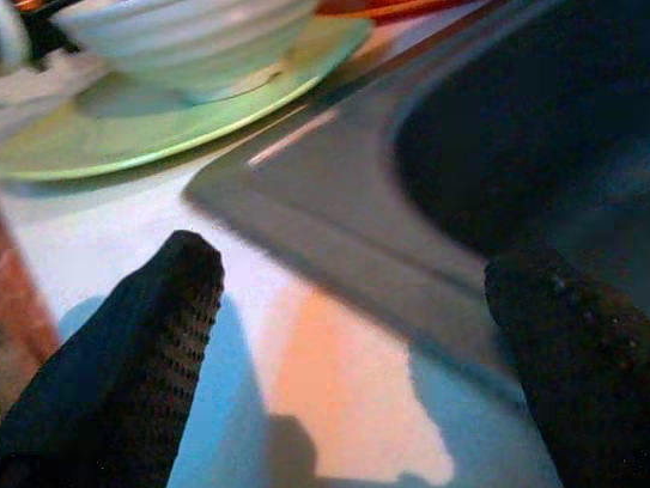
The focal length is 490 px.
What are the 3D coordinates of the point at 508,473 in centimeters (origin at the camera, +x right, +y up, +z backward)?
(3.2, -4.0, -8.4)

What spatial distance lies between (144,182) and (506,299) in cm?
17.5

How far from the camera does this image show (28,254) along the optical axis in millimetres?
199

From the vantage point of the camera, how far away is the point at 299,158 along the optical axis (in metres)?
0.196

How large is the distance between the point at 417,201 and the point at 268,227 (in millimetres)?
53

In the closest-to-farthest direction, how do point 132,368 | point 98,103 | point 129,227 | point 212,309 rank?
1. point 132,368
2. point 212,309
3. point 129,227
4. point 98,103

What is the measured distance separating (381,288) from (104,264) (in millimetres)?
107

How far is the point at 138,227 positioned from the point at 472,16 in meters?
0.236

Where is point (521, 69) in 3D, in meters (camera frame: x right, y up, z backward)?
(0.118, 0.105, -0.282)

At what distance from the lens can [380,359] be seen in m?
0.110

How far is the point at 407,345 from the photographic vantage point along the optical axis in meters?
0.111

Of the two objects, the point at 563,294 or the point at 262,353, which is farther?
the point at 262,353

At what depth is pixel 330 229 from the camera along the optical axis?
0.499ft

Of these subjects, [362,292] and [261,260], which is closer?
[362,292]

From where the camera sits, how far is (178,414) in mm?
77

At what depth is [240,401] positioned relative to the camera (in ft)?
0.376

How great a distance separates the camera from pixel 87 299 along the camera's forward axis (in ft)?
0.533

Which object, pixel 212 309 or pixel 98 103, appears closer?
pixel 212 309

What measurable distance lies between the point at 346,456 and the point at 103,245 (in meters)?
0.134

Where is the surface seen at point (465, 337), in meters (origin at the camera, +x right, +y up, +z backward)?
(0.031, -0.021, -0.106)

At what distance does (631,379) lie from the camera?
0.205ft

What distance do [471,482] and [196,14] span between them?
8.03 inches

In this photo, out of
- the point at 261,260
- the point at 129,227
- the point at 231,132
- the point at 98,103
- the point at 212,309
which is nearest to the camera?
the point at 212,309
